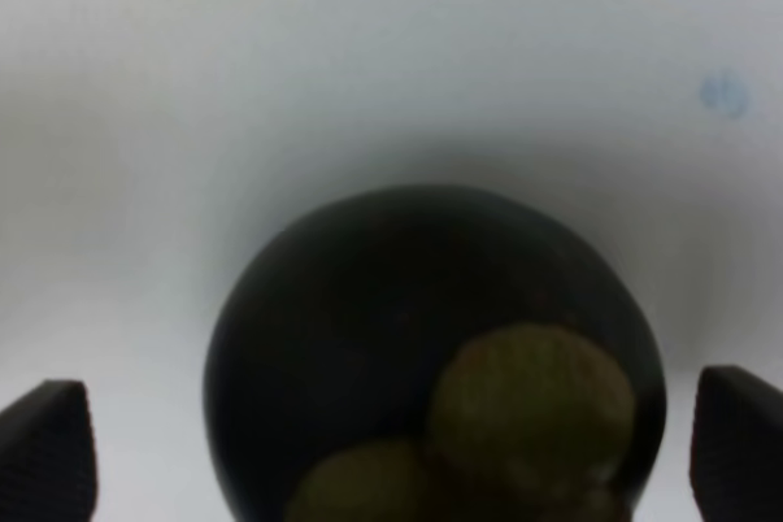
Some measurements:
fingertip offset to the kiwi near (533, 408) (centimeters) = 1.3 right, 2.3 up, 2.9 back
